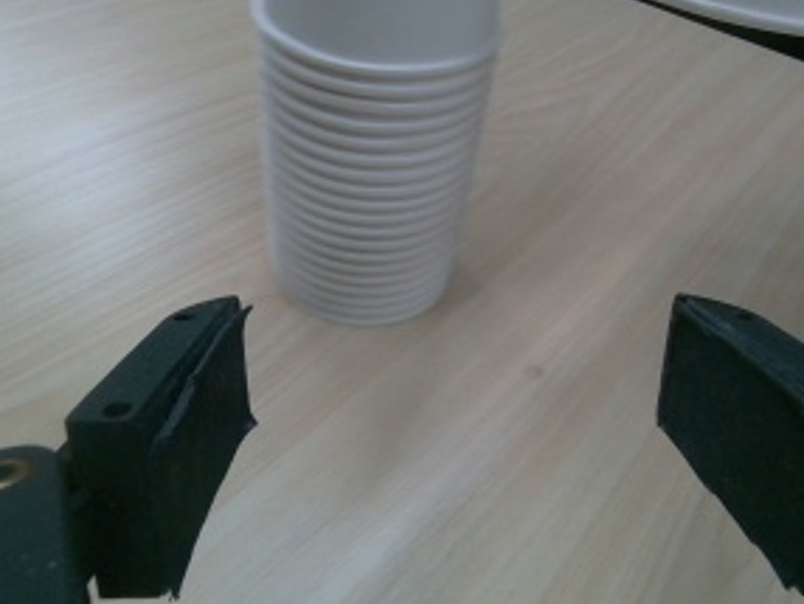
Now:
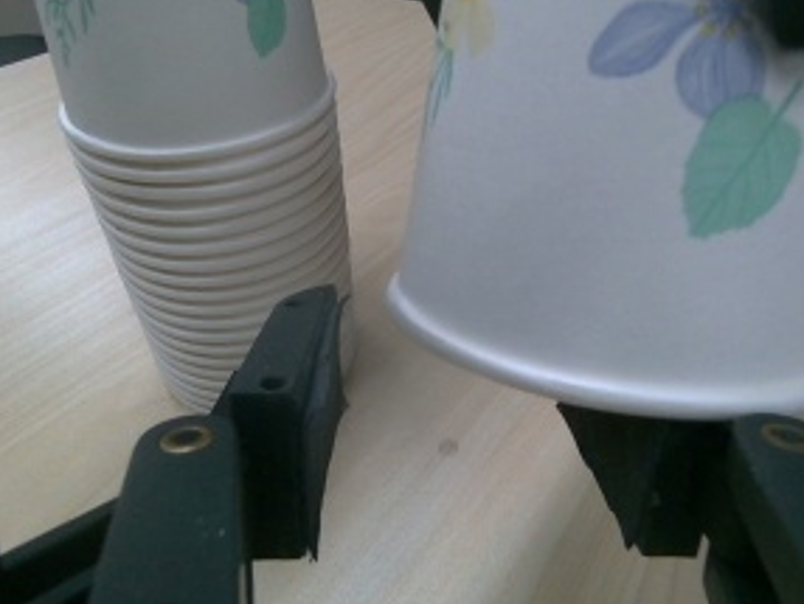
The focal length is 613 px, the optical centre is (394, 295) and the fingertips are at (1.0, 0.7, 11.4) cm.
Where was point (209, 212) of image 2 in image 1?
[377, 124]
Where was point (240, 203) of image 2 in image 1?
[405, 121]
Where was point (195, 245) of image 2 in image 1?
[355, 153]
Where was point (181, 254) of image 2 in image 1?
[338, 160]
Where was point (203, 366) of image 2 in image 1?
[329, 269]
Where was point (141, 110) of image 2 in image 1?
[345, 20]
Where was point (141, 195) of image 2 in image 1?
[318, 99]
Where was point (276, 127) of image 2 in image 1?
[455, 59]
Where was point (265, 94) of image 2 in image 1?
[455, 25]
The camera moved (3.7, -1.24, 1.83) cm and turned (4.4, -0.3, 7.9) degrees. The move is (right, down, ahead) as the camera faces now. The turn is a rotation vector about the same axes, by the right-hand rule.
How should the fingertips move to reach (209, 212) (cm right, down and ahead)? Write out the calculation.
Same point in image 1: (377, 124)
Lens distortion: small
With the camera's turn undone = (377, 124) rotated by (-4.4, 0.3, -7.9) degrees = (361, 177)
Disparity in x = 361 − 209 = 152 px
Pixels from centre = 361 − 394 = -33 px
Depth = (focal length × move right − pixels from centre × move ahead) / disparity = (613 × 3.7 − (-33) × 1.83) / 152 = (2268.1 − (-60.39)) / 152 = 2328.49 / 152 = 15.3 cm
Right of the camera = (x − centre x) × depth / focal length = (209 − 394) × 15.3 / 613 = -4.6 cm
Down from the camera = (y − centre y) × depth / focal length = (212 − 295) × 15.3 / 613 = -2.1 cm
From the fingertips = (right, down, depth) − fingertips = (-4.6, -2.1, 15.3) − (1.0, 0.7, 11.4) = (-5.6, -2.8, 3.9) cm
Between the fingers? no
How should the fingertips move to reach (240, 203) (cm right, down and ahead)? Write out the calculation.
Same point in image 1: (405, 121)
Lens distortion: small
With the camera's turn undone = (405, 121) rotated by (-4.4, 0.3, -7.9) degrees = (388, 171)
Disparity in x = 388 − 240 = 148 px
Pixels from centre = 388 − 394 = -6 px
Depth = (focal length × move right − pixels from centre × move ahead) / disparity = (613 × 3.7 − (-6) × 1.83) / 148 = (2268.1 − (-10.98)) / 148 = 2279.08 / 148 = 15.4 cm
Right of the camera = (x − centre x) × depth / focal length = (240 − 394) × 15.4 / 613 = -3.9 cm
Down from the camera = (y − centre y) × depth / focal length = (203 − 295) × 15.4 / 613 = -2.3 cm
From the fingertips = (right, down, depth) − fingertips = (-3.9, -2.3, 15.4) − (1.0, 0.7, 11.4) = (-4.9, -3.0, 4.0) cm
Between the fingers? no
